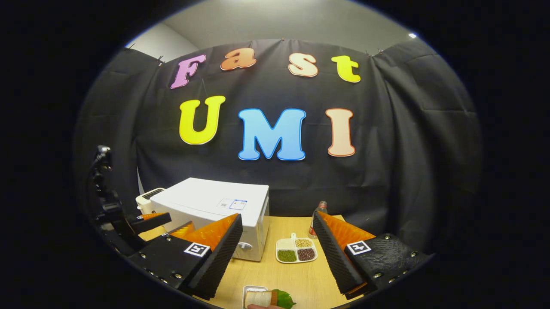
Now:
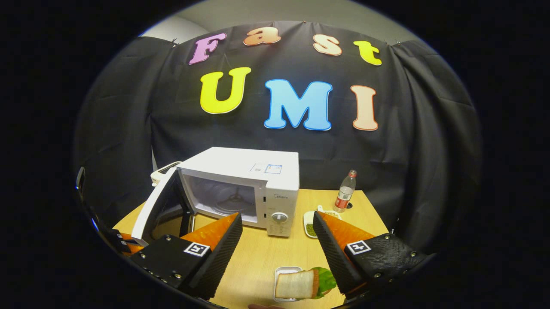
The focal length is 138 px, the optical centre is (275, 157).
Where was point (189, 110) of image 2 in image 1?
[170, 137]
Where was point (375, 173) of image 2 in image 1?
[355, 197]
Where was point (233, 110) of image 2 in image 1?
[208, 141]
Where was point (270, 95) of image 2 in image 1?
[243, 126]
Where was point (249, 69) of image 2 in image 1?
[223, 98]
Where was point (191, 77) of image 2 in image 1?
[172, 103]
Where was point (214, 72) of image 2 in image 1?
[192, 100]
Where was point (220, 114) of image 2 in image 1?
[197, 145]
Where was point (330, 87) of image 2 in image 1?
[303, 114]
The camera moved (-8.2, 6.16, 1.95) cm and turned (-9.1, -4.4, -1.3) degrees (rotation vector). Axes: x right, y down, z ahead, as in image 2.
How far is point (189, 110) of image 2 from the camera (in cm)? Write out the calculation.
Same point in image 1: (170, 137)
Lens distortion: too large to triangulate
Depth by eye ~ 64.1 cm
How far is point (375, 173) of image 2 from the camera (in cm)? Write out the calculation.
Same point in image 1: (355, 197)
Lens distortion: too large to triangulate
Depth by eye ~ 64.4 cm
